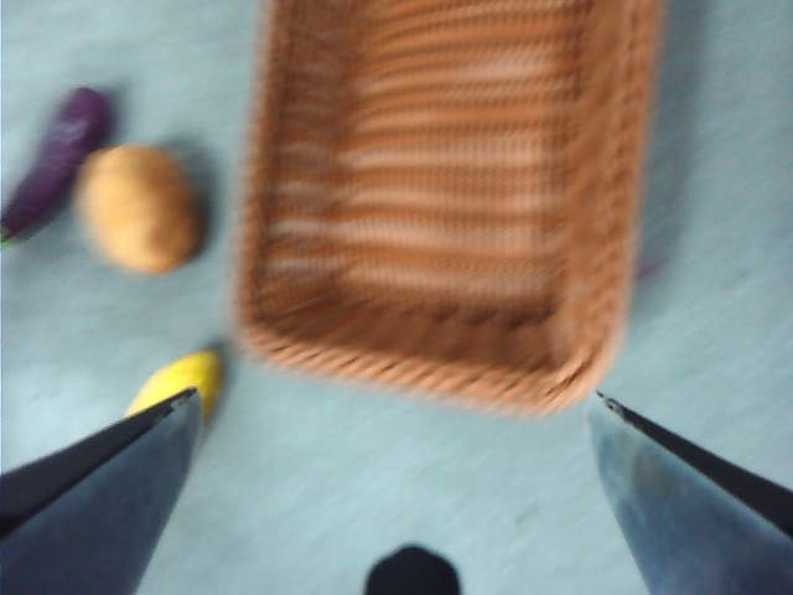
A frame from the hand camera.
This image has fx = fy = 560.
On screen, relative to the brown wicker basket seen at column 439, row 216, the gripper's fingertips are lower.
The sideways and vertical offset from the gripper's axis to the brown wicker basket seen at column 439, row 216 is 1.8 cm right and 0.3 cm up.
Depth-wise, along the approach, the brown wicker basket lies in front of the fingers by 18.3 cm.
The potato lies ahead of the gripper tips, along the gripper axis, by 22.8 cm.
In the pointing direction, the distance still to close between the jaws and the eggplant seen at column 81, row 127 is 30.3 cm.
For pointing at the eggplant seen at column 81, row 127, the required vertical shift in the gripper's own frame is up.
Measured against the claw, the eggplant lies left.
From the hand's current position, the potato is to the left.
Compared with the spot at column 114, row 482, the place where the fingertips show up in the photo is higher.
